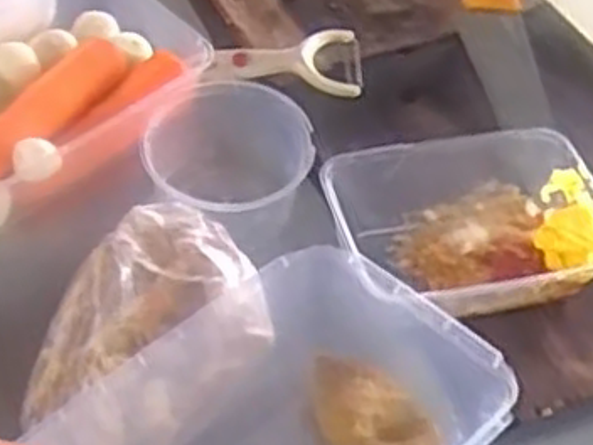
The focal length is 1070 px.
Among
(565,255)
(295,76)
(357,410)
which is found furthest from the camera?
(295,76)

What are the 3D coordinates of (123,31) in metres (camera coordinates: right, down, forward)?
(-0.135, -0.150, 0.820)

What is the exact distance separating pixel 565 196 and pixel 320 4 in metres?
0.274

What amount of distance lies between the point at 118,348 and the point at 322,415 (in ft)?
0.405

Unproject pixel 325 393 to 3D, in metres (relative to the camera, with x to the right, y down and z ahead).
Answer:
(0.016, 0.099, 0.638)

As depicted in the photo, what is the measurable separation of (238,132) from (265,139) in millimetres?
20

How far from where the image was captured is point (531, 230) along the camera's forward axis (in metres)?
0.728

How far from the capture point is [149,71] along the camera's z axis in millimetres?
768

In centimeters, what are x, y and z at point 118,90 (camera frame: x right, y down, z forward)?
(-12.8, -9.5, 75.6)

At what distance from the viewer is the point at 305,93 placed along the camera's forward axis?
0.811 meters

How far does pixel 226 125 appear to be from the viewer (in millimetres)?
760

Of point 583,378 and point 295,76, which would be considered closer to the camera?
point 583,378

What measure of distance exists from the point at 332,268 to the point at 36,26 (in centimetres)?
33.0

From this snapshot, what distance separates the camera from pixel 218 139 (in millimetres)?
766

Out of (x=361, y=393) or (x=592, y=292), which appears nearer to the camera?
(x=361, y=393)

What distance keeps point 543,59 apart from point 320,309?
339mm

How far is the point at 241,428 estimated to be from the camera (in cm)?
63.9

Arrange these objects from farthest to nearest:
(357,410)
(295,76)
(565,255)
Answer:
(295,76) > (565,255) > (357,410)

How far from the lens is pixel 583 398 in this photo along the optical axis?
0.672m

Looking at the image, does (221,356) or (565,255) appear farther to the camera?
(565,255)

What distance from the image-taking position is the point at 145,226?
66.8 centimetres

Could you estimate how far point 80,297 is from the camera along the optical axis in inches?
25.51

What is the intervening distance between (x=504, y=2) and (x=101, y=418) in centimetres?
47.8
